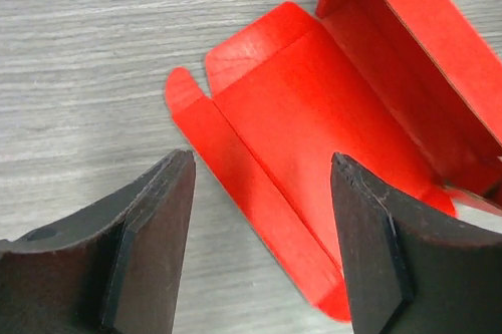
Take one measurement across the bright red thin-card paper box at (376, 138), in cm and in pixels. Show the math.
Real size ≈ 13.8 cm
Opposite edges: (255, 228), (492, 53)
Size in the image = sqrt((492 - 255)^2 + (228 - 53)^2) = 295 px
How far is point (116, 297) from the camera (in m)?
0.07
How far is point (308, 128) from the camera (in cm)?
22.1
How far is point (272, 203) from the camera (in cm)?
21.1
